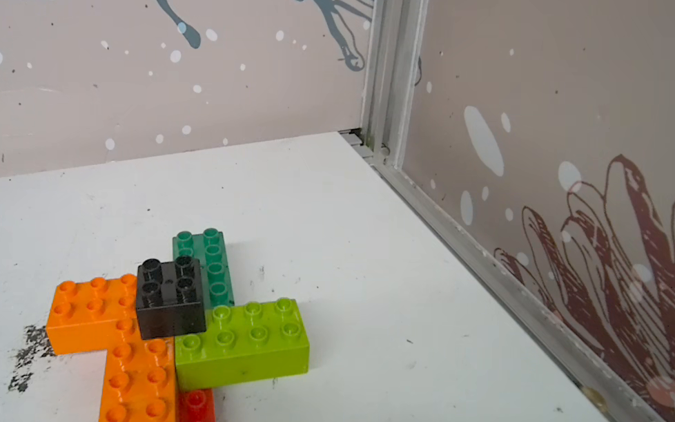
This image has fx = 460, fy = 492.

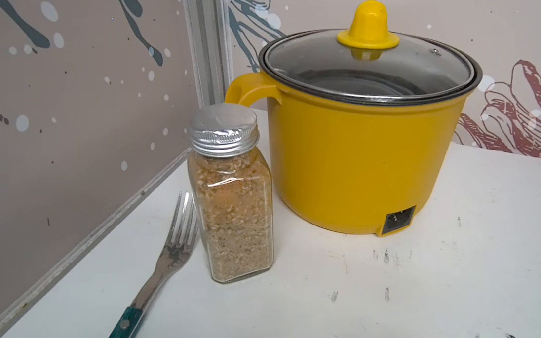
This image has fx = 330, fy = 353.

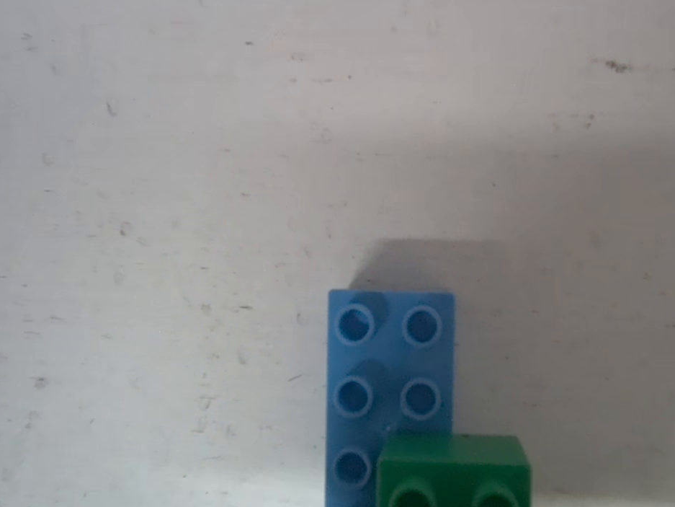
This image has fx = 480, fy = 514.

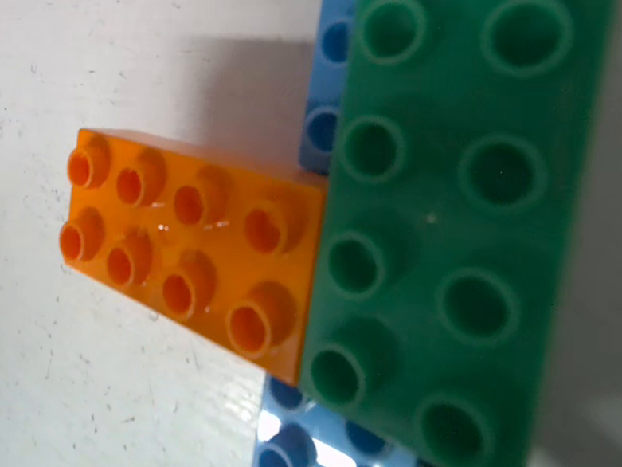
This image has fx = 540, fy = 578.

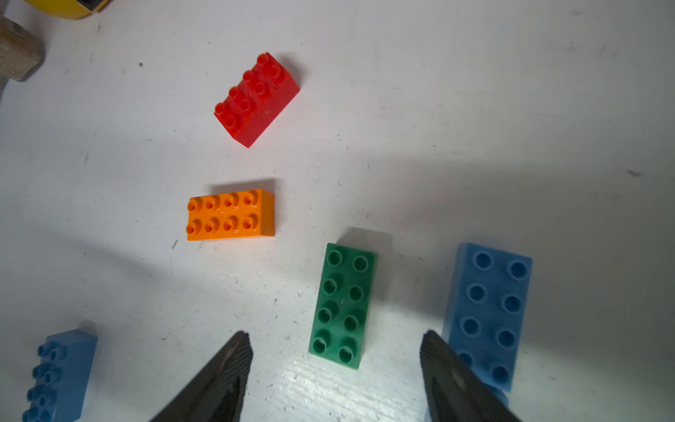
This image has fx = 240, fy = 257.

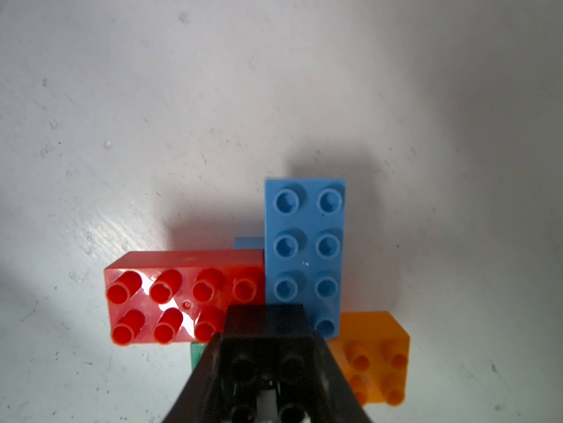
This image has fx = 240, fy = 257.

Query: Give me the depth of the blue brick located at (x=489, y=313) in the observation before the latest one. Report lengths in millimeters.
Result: about 124 millimetres
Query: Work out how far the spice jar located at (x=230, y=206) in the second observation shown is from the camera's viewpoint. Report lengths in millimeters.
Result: about 210 millimetres
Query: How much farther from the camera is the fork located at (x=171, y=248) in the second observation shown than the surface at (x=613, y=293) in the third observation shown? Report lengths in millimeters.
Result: 151 millimetres
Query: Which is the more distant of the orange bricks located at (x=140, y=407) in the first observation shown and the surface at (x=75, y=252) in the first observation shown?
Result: the surface at (x=75, y=252) in the first observation shown
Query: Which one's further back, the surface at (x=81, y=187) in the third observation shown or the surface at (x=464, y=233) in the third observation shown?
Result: the surface at (x=81, y=187) in the third observation shown
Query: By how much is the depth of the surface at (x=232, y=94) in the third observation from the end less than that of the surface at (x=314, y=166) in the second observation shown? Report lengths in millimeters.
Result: 117 millimetres
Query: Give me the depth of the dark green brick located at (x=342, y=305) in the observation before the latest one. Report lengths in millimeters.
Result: about 145 millimetres
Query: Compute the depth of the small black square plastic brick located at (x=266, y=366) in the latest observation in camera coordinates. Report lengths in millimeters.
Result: about 78 millimetres
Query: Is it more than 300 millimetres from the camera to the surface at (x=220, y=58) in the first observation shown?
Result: yes
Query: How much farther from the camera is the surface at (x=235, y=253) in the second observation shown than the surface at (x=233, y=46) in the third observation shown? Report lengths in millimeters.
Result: 79 millimetres
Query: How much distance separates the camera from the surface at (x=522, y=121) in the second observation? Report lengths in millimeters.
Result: about 404 millimetres
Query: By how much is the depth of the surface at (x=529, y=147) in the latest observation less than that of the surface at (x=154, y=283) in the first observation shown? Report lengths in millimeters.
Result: 90 millimetres
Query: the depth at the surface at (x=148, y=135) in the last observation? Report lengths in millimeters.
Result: about 97 millimetres
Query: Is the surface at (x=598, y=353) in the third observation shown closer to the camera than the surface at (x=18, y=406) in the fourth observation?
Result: yes
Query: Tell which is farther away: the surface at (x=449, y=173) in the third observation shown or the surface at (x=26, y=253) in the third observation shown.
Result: the surface at (x=26, y=253) in the third observation shown
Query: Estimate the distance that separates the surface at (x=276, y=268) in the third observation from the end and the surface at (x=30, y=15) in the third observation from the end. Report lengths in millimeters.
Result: about 150 millimetres
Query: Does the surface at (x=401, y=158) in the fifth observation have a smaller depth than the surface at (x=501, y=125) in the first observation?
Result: yes
